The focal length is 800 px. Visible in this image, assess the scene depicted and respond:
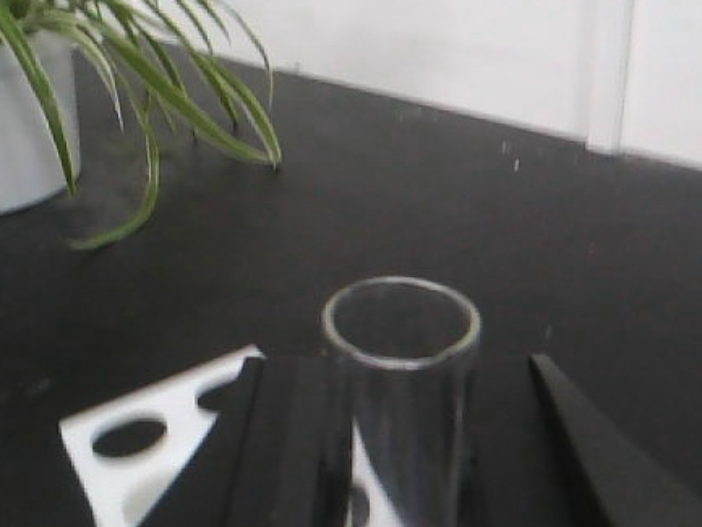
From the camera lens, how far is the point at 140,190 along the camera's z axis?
65.5 centimetres

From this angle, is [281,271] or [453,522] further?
[281,271]

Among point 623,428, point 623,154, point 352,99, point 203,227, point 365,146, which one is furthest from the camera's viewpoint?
point 352,99

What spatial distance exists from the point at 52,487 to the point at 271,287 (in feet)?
0.59

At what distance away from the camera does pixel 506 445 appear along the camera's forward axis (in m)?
0.10

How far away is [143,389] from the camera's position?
431 mm

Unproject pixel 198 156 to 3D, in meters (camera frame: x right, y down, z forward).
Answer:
(-0.135, -0.095, 0.713)

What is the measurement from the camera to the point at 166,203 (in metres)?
0.63

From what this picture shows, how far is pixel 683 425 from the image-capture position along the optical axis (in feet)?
1.25

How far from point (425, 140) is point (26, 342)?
15.11 inches

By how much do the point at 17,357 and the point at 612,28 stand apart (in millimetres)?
498

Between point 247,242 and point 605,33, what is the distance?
0.34m

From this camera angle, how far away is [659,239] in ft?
1.76

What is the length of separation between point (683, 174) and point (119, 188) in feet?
1.49

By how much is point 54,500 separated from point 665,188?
467 millimetres

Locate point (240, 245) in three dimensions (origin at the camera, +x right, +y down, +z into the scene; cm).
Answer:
(-7.7, -1.3, 56.5)

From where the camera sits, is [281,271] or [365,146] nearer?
[281,271]

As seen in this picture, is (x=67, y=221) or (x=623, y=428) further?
(x=67, y=221)

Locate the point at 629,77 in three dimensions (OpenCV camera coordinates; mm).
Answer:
(232, -155, 647)

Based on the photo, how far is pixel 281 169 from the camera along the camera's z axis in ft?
2.23

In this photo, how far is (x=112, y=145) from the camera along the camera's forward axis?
0.75 m

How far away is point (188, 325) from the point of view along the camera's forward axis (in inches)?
18.93

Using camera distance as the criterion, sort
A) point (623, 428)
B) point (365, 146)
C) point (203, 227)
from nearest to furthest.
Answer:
point (623, 428) → point (203, 227) → point (365, 146)
